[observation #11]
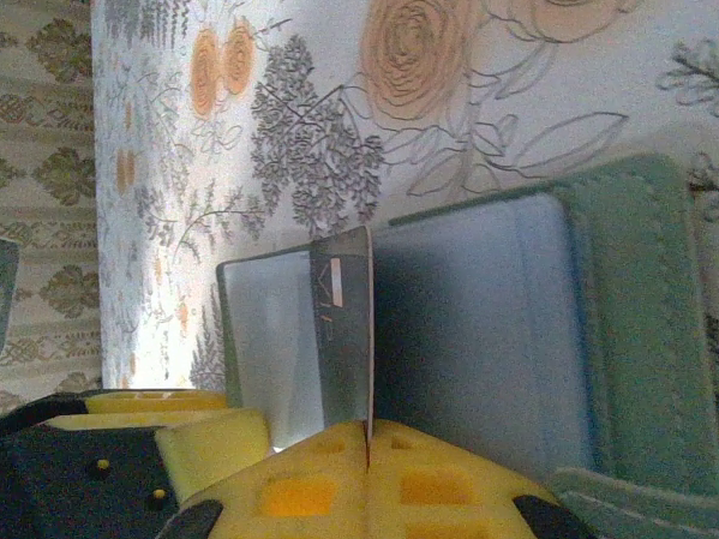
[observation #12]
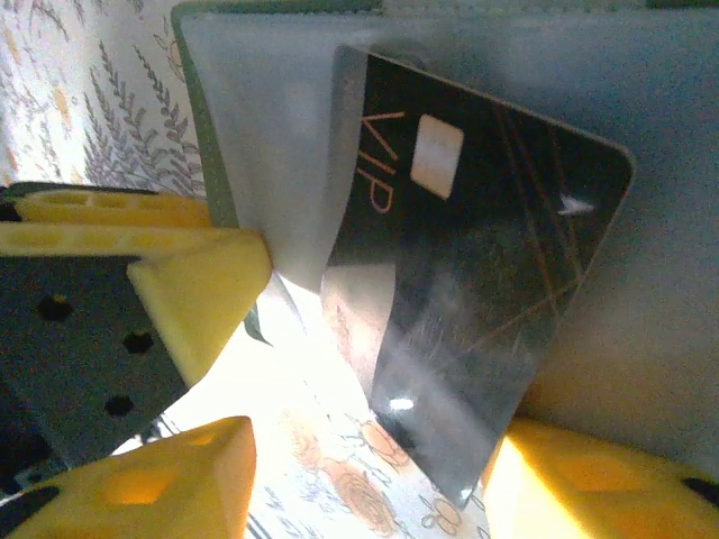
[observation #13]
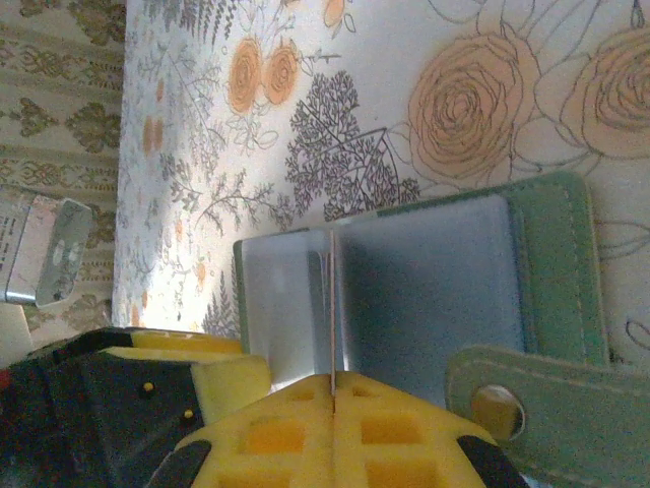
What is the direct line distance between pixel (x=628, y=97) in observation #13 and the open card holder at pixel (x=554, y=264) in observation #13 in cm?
3.7 cm
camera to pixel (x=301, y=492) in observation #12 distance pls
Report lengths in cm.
19.4 cm
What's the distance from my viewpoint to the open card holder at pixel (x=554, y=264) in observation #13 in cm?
8.2 cm
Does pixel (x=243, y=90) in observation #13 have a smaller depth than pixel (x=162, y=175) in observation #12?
no
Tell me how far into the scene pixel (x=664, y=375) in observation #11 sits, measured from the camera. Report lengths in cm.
6.7 cm
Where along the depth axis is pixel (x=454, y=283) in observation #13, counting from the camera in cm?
9.5 cm
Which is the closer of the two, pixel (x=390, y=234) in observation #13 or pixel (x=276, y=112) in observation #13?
pixel (x=390, y=234) in observation #13
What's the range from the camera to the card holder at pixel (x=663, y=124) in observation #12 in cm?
5.4 cm
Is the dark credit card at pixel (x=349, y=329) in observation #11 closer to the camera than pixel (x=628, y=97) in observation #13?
no
